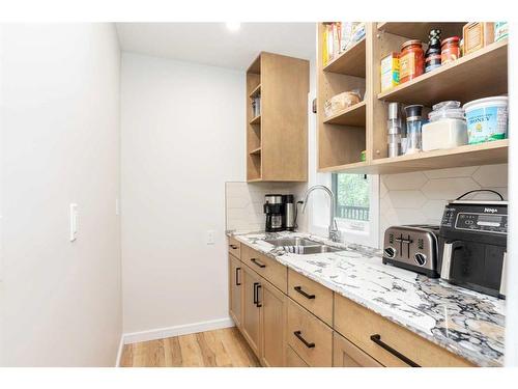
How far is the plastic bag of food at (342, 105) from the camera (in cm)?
147.4
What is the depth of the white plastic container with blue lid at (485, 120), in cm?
79.6
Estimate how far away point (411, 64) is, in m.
1.078
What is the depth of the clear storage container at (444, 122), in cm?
94.2
